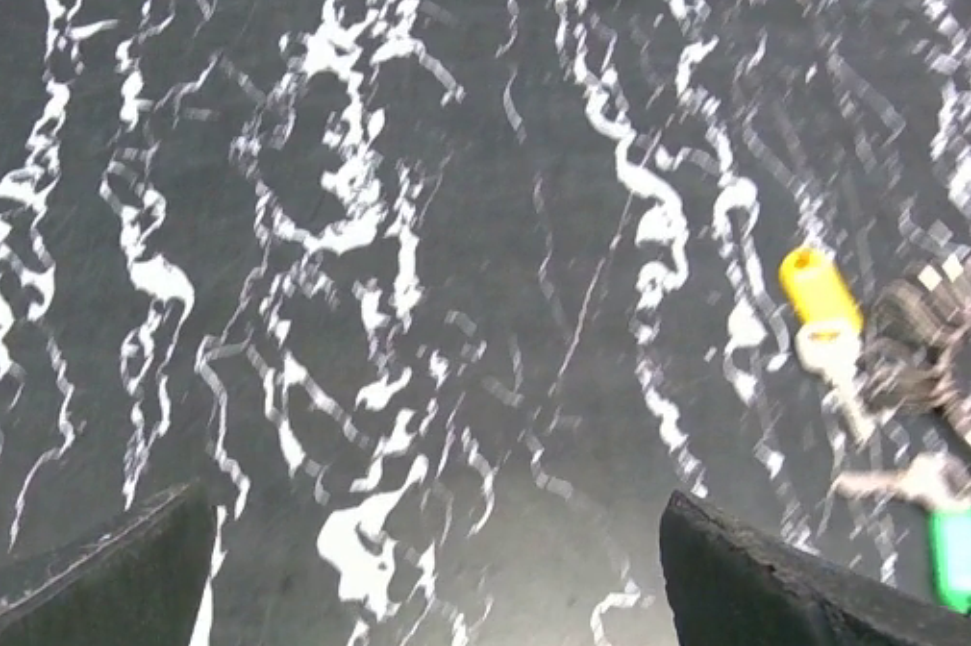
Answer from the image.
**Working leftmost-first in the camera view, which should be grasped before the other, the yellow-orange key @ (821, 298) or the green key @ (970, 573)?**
The yellow-orange key.

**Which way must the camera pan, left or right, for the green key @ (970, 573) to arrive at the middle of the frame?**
Right.

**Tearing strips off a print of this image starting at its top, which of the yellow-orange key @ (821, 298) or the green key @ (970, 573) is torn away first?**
The yellow-orange key.

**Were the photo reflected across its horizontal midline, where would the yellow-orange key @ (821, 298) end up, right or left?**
Right.

